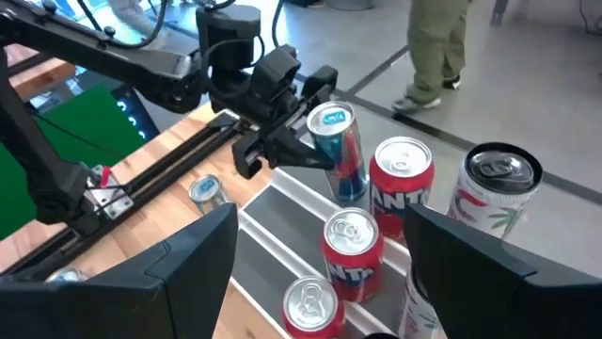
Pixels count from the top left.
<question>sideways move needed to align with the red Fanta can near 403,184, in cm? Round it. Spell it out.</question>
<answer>nine centimetres to the right</answer>
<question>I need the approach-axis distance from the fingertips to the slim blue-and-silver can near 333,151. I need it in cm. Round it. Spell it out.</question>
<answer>twenty-two centimetres</answer>
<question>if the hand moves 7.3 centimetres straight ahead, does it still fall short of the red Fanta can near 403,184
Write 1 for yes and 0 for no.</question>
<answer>1</answer>
